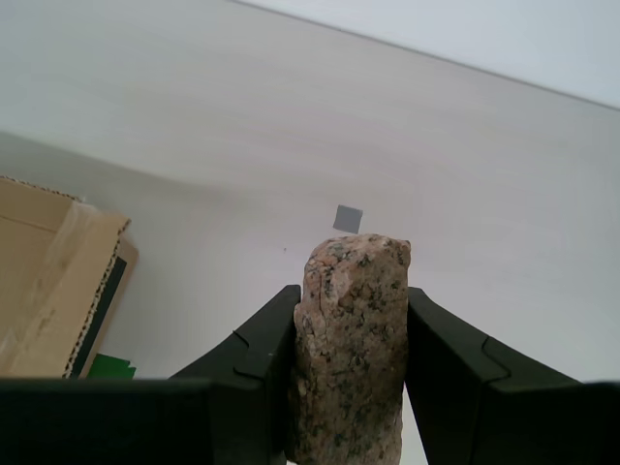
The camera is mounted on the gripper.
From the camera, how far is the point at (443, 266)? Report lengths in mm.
Approximately 359 millimetres.
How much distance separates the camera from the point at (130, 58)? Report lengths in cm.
38 centimetres or so.
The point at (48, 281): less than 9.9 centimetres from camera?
No.
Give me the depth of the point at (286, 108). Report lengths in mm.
Approximately 388 millimetres.
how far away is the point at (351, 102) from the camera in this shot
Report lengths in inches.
It's 16 inches away.
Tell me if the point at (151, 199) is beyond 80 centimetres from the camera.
No.
